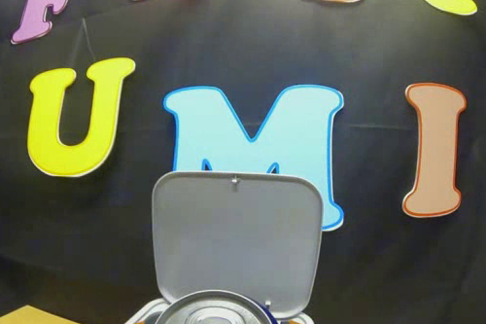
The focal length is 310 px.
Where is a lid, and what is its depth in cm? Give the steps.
Position in the image: (235, 220)
Opposite edges: (154, 238), (318, 249)
Apparent span = √((318 − 154)² + (249 − 238)²) = 164 px
Physical span ≈ 19.0 cm
Distance from the camera = focal length × physical span / apparent span = 310 × 19.0 / 164 = 35.9 cm
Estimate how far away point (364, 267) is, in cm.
53.8
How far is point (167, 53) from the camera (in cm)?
57.9
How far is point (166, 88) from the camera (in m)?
0.580
